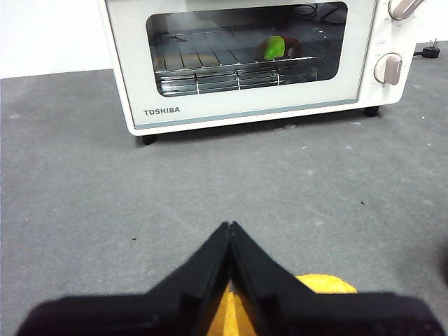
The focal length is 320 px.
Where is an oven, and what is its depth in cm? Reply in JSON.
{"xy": [255, 68], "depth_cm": 37.5}
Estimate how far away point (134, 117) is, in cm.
37.3
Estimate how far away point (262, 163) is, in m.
0.38
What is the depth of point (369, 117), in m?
0.46
